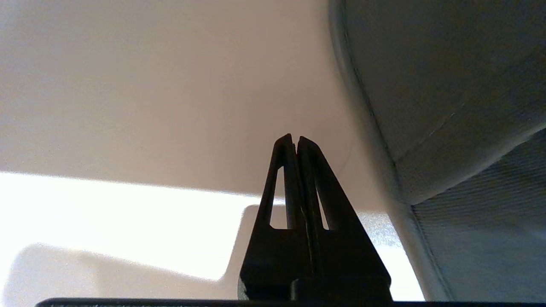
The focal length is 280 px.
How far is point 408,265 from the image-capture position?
13.9cm
